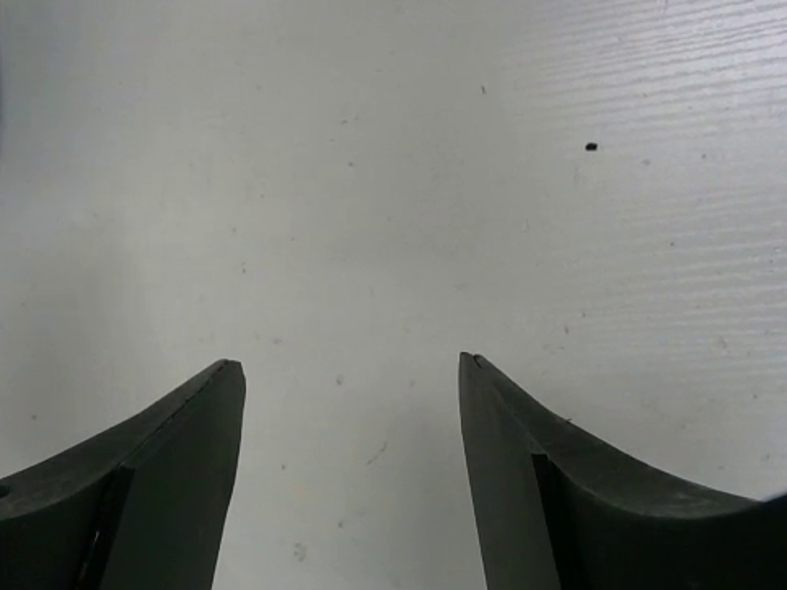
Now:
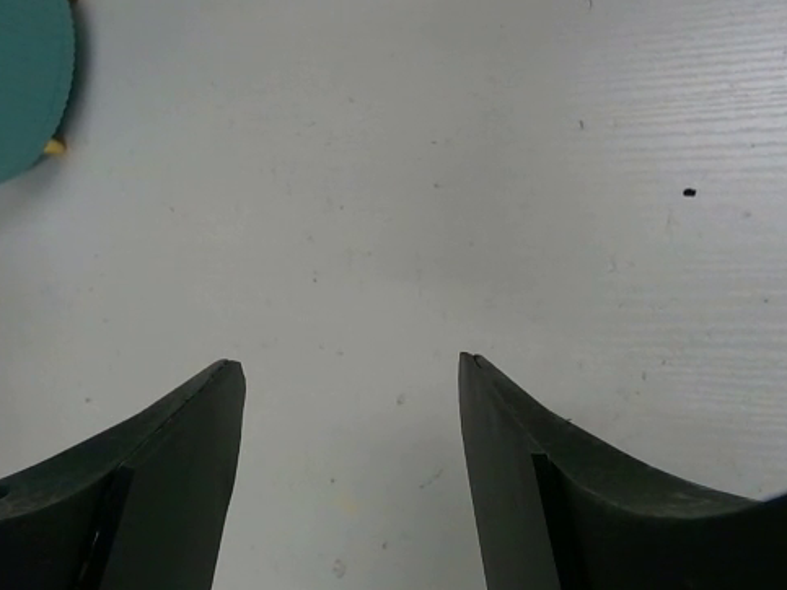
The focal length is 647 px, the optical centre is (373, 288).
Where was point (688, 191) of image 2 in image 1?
[590, 145]
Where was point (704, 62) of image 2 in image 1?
[593, 18]
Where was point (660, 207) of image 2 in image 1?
[566, 164]
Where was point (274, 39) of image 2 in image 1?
[177, 33]
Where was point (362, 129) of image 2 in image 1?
[273, 115]
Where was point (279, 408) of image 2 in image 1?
hidden
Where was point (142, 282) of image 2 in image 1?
[74, 292]
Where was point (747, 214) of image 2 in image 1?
[646, 162]
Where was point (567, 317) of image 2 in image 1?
[489, 280]
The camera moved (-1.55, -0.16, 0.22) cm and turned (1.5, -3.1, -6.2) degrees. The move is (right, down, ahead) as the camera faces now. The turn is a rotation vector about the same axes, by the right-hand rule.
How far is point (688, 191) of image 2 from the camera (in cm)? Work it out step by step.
In image 1: (590, 145)
Lens distortion: small
Without the rotation = (590, 145) rotated by (-1.5, 3.1, 6.2) degrees = (642, 186)
Parallax in x = 642 - 688 = -46 px
Pixels from centre = 642 - 373 = 269 px
Depth = (focal length * move right - pixels from centre * move ahead) / parallax = (647 * (-1.55) - 269 * 0.22) / (-46) = (-1002.85 - 59.18) / (-46) = -1062.03 / (-46) = 23.1 cm
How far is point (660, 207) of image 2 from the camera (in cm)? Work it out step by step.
In image 1: (566, 164)
Lens distortion: small
Without the rotation = (566, 164) rotated by (-1.5, 3.1, 6.2) degrees = (615, 203)
Parallax in x = 615 - 660 = -45 px
Pixels from centre = 615 - 373 = 242 px
Depth = (focal length * move right - pixels from centre * move ahead) / parallax = (647 * (-1.55) - 242 * 0.22) / (-45) = (-1002.85 - 53.24) / (-45) = -1056.09 / (-45) = 23.5 cm
